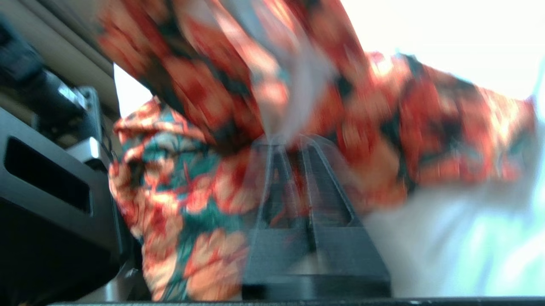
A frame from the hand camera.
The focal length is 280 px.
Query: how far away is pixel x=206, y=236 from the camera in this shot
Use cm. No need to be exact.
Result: I'd estimate 35 centimetres.
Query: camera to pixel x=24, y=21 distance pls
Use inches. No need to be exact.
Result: Estimated at 42 inches.
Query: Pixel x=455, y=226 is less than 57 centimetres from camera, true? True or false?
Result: true
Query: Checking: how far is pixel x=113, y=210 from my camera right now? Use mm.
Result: Maybe 468 millimetres.
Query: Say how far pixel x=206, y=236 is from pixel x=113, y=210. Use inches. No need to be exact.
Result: I'd say 9 inches.
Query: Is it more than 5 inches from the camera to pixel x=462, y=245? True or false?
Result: true
